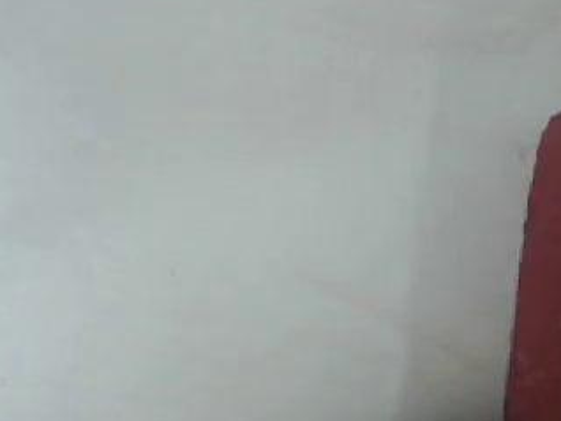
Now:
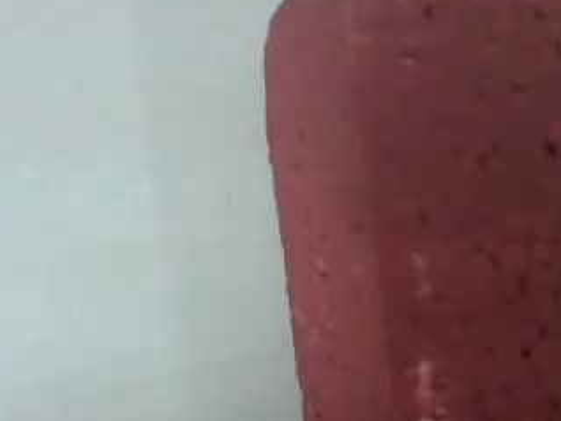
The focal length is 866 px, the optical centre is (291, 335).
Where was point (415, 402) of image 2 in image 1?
moved
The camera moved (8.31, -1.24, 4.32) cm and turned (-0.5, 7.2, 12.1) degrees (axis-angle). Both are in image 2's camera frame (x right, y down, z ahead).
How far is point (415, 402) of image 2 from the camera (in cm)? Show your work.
Same point in image 1: it moved, so can't triangulate
Depth by eye ≈ 10.6 cm
